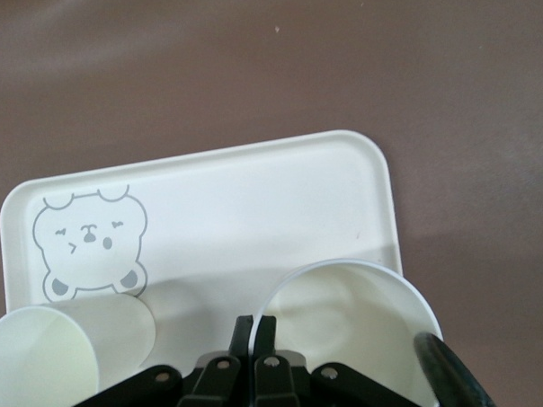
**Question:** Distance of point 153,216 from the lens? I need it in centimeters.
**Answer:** 27.7

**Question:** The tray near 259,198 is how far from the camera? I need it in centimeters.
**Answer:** 26.2

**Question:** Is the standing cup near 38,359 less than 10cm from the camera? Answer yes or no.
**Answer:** no

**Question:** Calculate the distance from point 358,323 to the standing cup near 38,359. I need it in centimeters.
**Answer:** 21.0

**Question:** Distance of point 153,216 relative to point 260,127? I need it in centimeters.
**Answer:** 11.0

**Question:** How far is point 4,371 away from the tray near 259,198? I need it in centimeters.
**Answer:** 19.3

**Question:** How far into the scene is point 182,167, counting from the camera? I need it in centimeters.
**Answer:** 27.4

